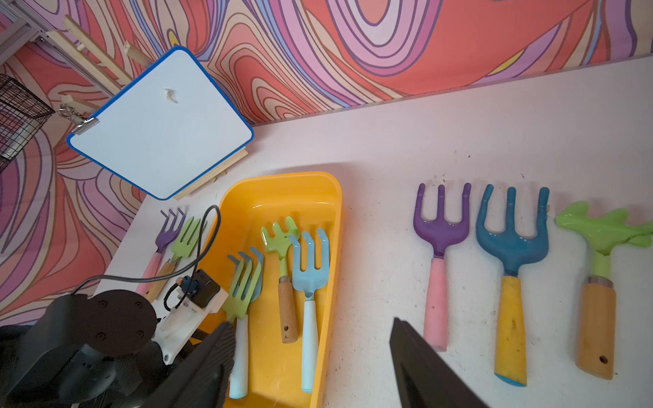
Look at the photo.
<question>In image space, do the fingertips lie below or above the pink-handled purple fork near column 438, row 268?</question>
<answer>below</answer>
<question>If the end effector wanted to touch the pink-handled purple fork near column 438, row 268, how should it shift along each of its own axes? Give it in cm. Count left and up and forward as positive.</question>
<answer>(-16.1, -12.1, 17.6)</answer>
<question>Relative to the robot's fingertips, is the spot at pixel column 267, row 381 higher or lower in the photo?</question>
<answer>lower</answer>
